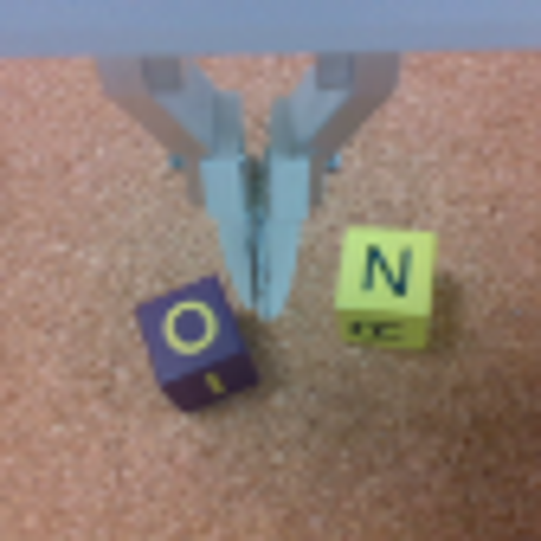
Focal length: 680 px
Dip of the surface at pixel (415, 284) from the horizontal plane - 2°
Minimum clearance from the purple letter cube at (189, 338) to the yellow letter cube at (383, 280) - 3.6 cm
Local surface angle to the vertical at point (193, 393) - 2°
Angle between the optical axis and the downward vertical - 30°
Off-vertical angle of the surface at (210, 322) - 90°
